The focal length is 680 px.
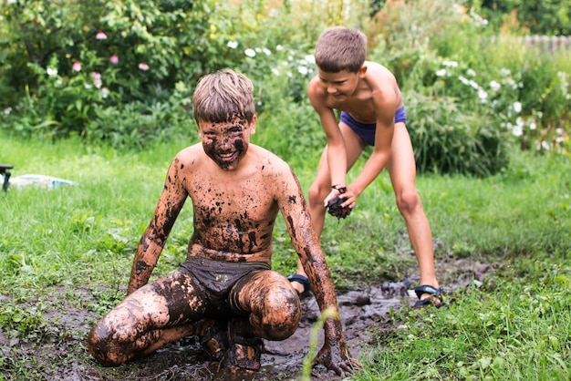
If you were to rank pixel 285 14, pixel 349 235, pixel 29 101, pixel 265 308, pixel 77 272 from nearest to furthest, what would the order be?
pixel 265 308, pixel 77 272, pixel 349 235, pixel 29 101, pixel 285 14

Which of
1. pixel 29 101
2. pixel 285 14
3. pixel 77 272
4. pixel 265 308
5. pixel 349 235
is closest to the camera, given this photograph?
pixel 265 308

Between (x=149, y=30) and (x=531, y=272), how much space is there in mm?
5776

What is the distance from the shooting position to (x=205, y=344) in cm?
318

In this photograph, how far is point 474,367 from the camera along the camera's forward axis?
2643mm

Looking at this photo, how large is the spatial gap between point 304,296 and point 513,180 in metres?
4.20

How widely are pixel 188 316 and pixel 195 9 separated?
5993mm

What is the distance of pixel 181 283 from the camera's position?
10.1ft

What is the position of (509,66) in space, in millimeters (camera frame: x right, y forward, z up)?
(3197, 9672, 1777)

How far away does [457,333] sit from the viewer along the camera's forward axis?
3.07m

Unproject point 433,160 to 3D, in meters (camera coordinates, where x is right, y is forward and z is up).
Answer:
(1.67, 7.62, 0.33)

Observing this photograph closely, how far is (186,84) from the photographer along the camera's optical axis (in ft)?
27.3

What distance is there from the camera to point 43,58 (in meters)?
8.12

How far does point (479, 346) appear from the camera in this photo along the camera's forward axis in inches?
114

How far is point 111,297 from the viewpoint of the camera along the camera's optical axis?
357cm

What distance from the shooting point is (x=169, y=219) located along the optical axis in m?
3.21

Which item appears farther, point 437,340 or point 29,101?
point 29,101

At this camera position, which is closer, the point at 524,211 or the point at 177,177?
the point at 177,177

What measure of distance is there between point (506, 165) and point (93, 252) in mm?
5257

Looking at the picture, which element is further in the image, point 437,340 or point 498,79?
point 498,79

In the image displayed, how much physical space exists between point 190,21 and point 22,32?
6.44 feet

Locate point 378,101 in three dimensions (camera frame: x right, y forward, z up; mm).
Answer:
(522, 3783, 497)

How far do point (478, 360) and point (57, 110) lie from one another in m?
6.39
